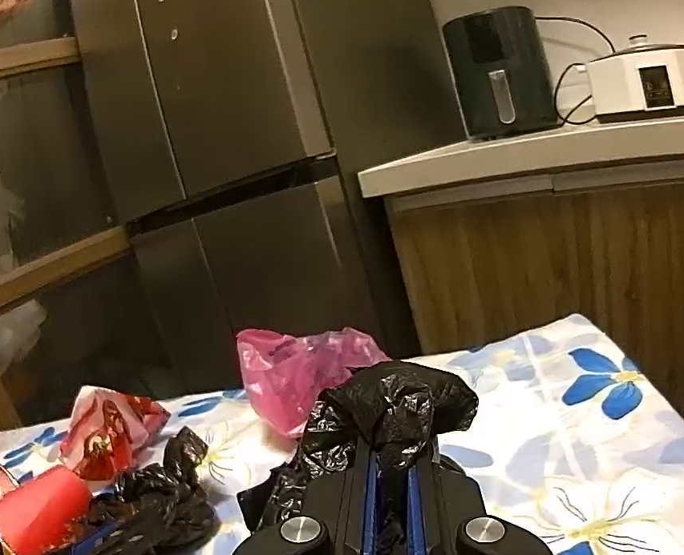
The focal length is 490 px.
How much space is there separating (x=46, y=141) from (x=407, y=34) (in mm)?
1029

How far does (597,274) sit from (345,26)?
67.4 centimetres

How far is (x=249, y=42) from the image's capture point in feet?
2.566

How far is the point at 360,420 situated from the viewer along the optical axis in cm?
12.4

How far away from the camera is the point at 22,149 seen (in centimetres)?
111.9

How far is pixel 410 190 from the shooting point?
866 mm

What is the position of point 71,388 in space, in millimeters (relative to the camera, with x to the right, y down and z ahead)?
(-763, 290, 1190)

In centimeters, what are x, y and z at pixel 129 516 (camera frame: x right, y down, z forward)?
(-12.0, 12.7, 22.6)

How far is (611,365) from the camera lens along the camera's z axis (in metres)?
0.341

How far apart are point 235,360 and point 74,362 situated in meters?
0.504

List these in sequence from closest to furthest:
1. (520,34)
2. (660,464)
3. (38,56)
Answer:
1. (660,464)
2. (520,34)
3. (38,56)

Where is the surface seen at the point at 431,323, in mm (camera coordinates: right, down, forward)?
(175, 89, 942)

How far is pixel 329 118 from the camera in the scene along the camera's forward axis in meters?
0.851

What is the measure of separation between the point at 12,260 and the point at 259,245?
73.9cm

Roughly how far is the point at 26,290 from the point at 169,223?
431 mm

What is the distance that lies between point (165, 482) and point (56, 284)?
1.108 meters

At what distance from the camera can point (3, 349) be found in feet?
3.352

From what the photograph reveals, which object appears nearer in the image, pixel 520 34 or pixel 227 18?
pixel 227 18

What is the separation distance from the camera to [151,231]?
116.0 cm

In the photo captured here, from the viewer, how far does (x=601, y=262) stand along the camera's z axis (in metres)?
0.705

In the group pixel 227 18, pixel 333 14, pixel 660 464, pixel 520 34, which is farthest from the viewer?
pixel 520 34

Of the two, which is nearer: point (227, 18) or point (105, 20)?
point (227, 18)
